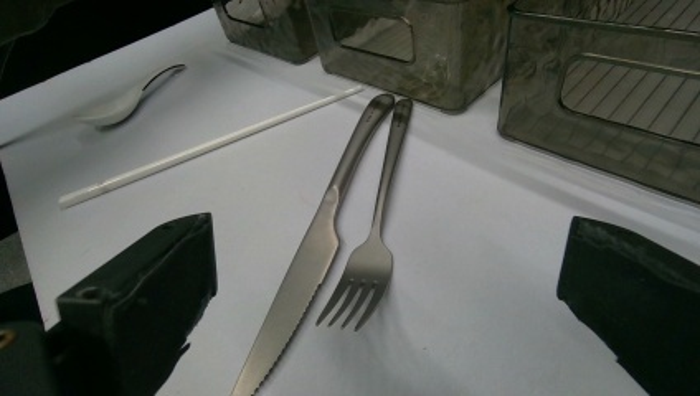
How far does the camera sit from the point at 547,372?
13.3 cm

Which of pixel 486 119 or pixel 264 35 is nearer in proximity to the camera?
pixel 486 119

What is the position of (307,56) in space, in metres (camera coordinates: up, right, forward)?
(0.139, -0.041, 0.353)

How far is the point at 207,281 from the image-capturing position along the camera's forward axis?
8.2cm

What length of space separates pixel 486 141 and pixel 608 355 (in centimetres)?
13.4

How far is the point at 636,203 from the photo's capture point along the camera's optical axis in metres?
0.17

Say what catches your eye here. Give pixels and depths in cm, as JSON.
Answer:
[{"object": "white spoon", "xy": [124, 103], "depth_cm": 36.8}, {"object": "knife", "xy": [304, 273], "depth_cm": 18.5}, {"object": "fork", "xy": [372, 266], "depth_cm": 17.9}]

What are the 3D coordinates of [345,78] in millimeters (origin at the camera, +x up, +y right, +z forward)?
(105, -3, 316)

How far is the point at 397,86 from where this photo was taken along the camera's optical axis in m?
0.27

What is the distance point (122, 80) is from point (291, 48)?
22.6 centimetres

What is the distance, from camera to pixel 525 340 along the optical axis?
14.2 centimetres

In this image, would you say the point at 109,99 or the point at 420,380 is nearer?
the point at 420,380

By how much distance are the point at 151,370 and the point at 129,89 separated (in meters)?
0.42

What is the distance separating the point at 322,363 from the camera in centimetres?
15.2

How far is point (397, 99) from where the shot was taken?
0.28 metres

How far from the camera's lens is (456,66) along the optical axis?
8.99 inches

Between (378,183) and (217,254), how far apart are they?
104 millimetres

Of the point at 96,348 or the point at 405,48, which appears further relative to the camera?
the point at 405,48
